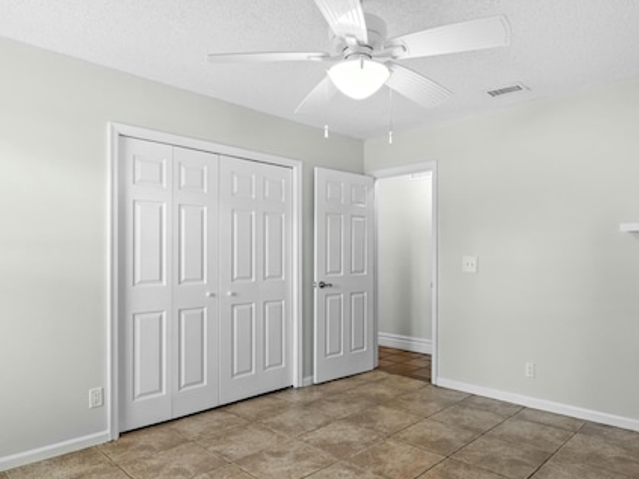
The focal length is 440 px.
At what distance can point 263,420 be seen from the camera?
332 cm

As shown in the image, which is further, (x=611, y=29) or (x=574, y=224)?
(x=574, y=224)

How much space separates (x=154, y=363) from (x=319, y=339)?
1527mm

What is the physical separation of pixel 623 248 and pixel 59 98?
3.89 meters

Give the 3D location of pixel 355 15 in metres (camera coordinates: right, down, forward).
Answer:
(0.15, -0.85, 1.72)

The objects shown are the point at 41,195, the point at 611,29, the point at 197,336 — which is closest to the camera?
the point at 611,29

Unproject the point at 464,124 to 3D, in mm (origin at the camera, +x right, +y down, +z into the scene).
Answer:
(1341, -1044, 4000)

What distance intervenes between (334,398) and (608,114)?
10.2 feet

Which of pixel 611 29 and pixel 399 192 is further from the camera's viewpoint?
pixel 399 192

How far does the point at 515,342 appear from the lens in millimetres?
3573

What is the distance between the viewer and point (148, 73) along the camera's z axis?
3.22 meters

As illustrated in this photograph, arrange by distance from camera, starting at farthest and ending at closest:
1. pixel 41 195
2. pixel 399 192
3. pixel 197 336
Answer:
1. pixel 399 192
2. pixel 197 336
3. pixel 41 195

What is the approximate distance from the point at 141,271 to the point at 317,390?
1878 mm

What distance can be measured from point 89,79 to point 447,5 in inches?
90.2

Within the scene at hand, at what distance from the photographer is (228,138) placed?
148 inches

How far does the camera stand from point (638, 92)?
2.96 metres

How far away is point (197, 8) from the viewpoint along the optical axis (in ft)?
7.80

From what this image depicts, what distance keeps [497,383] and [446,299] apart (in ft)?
2.84

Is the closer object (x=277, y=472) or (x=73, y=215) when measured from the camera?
(x=277, y=472)

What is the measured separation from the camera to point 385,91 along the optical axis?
134 inches

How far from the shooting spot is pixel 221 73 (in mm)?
3199

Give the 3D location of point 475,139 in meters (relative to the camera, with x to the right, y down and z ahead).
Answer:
(1.41, -0.89, 3.92)

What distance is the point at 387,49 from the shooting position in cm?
195
